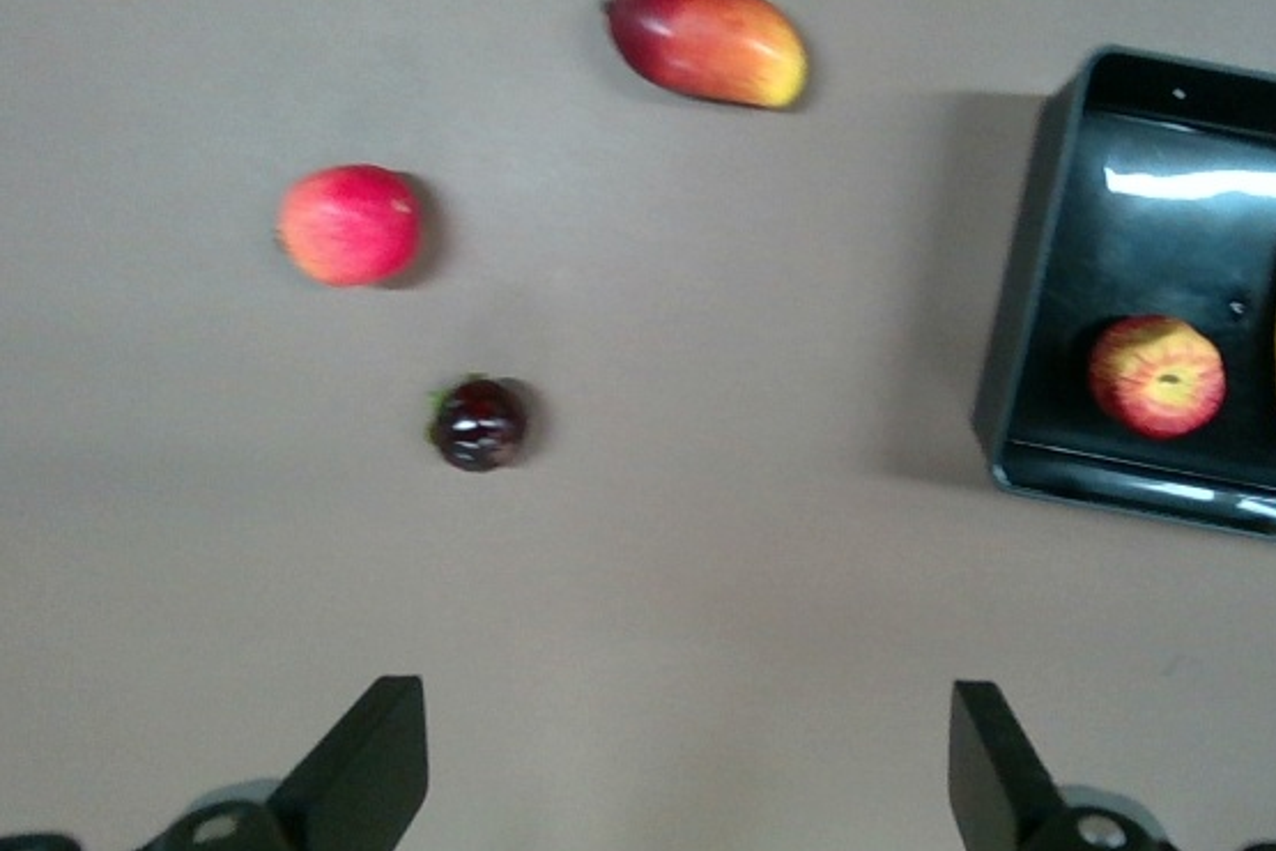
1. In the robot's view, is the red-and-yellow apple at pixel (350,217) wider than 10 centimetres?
no
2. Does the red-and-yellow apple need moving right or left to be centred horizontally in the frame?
right
